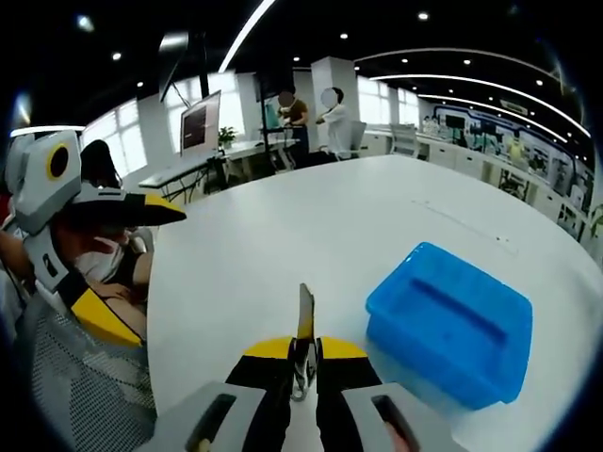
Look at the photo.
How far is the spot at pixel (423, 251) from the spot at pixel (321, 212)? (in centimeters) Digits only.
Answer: 24.0
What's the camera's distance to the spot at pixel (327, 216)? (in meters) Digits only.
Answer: 0.386
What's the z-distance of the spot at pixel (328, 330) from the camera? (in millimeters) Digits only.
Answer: 184
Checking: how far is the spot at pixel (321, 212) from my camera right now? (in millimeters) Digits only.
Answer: 403
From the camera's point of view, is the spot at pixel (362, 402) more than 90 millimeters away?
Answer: no
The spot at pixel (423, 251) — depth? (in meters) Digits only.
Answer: 0.195
